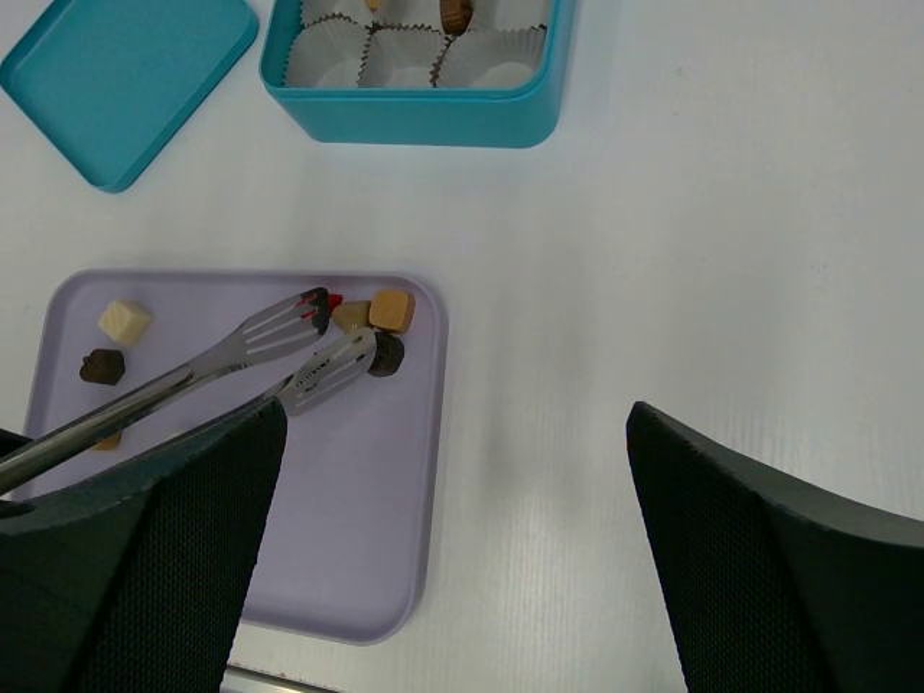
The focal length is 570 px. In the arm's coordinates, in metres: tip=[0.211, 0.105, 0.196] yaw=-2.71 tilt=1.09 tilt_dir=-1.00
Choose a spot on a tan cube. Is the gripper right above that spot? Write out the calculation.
Tan cube: at (390, 309)
Spot straight below the gripper: (543, 438)
Error right in the picture ≈ -0.090 m
Error up in the picture ≈ 0.078 m
Picture right, in the arm's axes = (cos(yaw), sin(yaw)) = (cos(-2.71), sin(-2.71)) = (-0.908, -0.418)
Picture up, in the arm's axes = (-sin(yaw), cos(yaw)) = (0.418, -0.908)
Move = error right × picture right + error up × picture up = -0.090 × (-0.908, -0.418) + 0.078 × (0.418, -0.908) = (0.114, -0.033) m
Goal = tip + move = (0.211, 0.105) + (0.114, -0.033) = (0.325, 0.072) m
Distance to move = √(0.114² + (-0.033)²) = 0.119 m
Lined up (within 0.02 m)? 0.119 ≥ 0.02, so no
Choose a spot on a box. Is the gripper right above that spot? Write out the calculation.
Box: at (412, 109)
Spot straight below the gripper: (543, 438)
Error right in the picture ≈ -0.067 m
Error up in the picture ≈ 0.192 m
Picture right, in the arm's axes = (cos(yaw), sin(yaw)) = (cos(-2.71), sin(-2.71)) = (-0.908, -0.418)
Picture up, in the arm's axes = (-sin(yaw), cos(yaw)) = (0.418, -0.908)
Move = error right × picture right + error up × picture up = -0.067 × (-0.908, -0.418) + 0.192 × (0.418, -0.908) = (0.141, -0.146) m
Goal = tip + move = (0.211, 0.105) + (0.141, -0.146) = (0.352, -0.041) m
Distance to move = √(0.141² + (-0.146)²) = 0.203 m
Lined up (within 0.02 m)? 0.203 ≥ 0.02, so no
